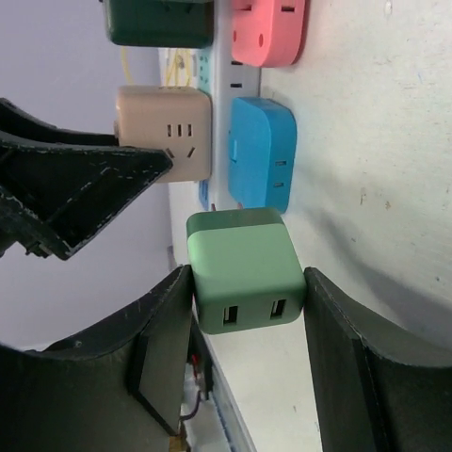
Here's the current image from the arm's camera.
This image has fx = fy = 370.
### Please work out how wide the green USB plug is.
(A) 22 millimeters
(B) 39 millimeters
(B)

